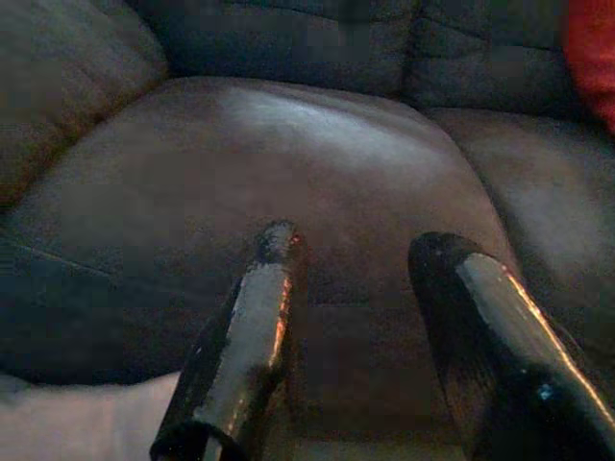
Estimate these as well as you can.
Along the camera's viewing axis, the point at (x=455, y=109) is 742 millimetres out.
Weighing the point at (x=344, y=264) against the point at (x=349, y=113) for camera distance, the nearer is the point at (x=344, y=264).
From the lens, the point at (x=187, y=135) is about 420 millimetres away.
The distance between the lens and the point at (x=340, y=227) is 360 millimetres.
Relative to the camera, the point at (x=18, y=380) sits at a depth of 357 millimetres.
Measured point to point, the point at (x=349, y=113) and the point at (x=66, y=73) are 339 millimetres apart.
